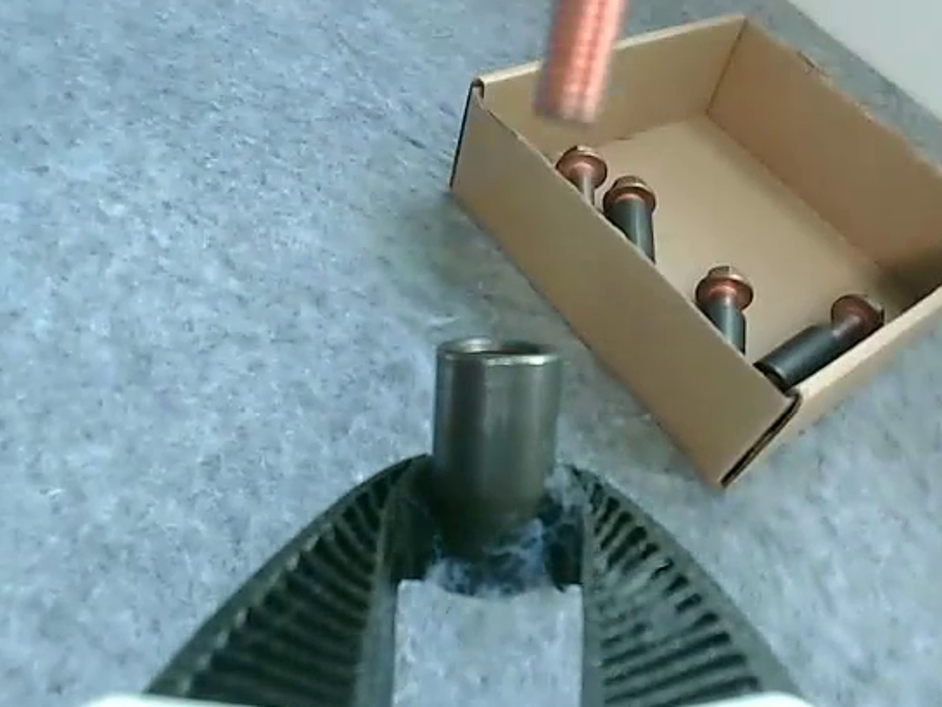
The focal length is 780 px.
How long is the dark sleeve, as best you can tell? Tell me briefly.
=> 1.1 inches or so.
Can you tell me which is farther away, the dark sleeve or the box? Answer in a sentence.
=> The box is the more distant one.
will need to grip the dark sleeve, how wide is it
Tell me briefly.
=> 0.7 inches or so.
